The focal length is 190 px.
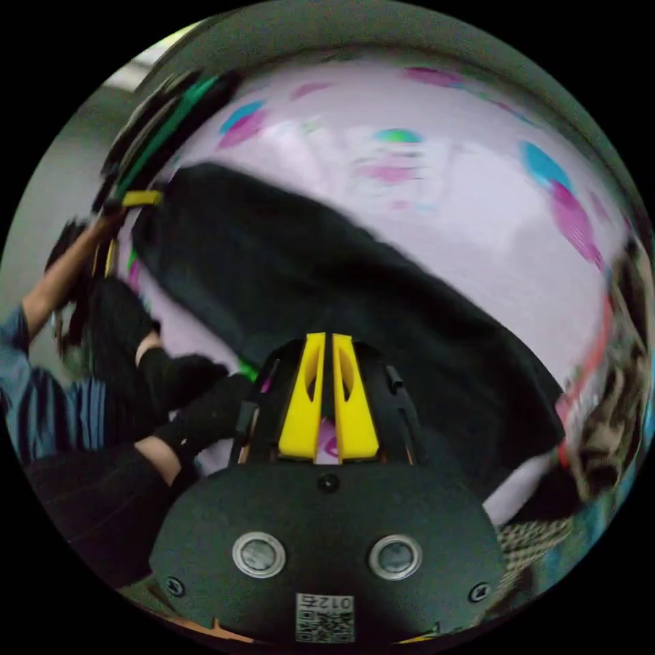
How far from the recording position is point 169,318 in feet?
0.89
